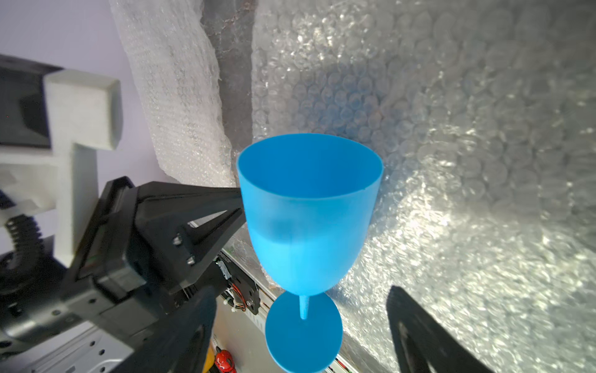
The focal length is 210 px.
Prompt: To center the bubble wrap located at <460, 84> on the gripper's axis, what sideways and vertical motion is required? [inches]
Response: 3.1 right, then 3.2 up

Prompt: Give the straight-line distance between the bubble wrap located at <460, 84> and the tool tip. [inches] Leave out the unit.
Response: 4.9

